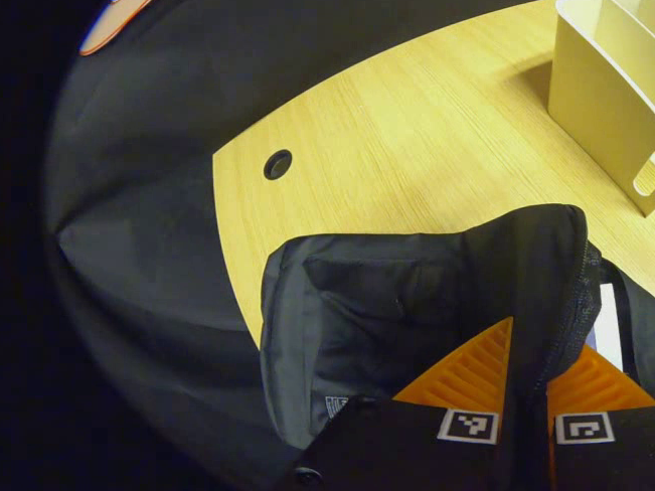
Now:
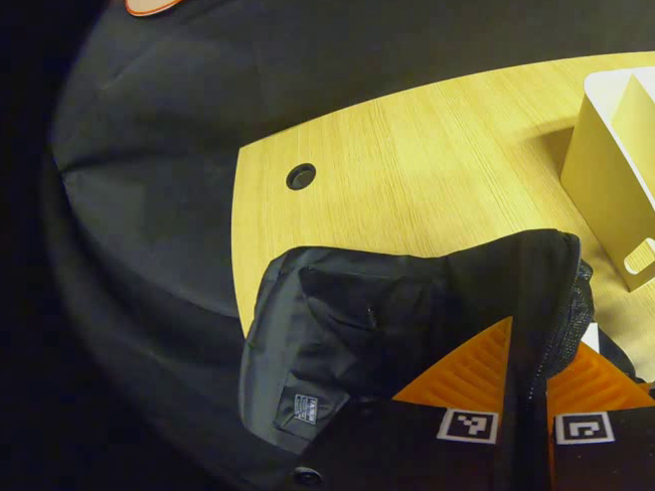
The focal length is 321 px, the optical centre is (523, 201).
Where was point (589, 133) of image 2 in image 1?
[569, 57]
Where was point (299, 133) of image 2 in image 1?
[268, 122]
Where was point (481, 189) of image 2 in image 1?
[468, 137]
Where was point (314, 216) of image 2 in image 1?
[299, 202]
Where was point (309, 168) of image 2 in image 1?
[285, 154]
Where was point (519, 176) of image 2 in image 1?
[505, 115]
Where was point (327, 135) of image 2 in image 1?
[296, 116]
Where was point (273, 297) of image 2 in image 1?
[278, 294]
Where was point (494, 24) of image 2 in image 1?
out of view
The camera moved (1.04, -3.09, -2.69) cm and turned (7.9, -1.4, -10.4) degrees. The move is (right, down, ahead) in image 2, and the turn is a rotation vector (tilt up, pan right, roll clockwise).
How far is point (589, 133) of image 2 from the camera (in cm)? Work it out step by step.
Same point in image 1: (569, 57)
Lens distortion: too large to triangulate
Depth by eye ≈ 36.4 cm
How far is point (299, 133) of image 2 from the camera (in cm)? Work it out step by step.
Same point in image 1: (268, 122)
Lens distortion: too large to triangulate
Depth by eye ≈ 48.5 cm
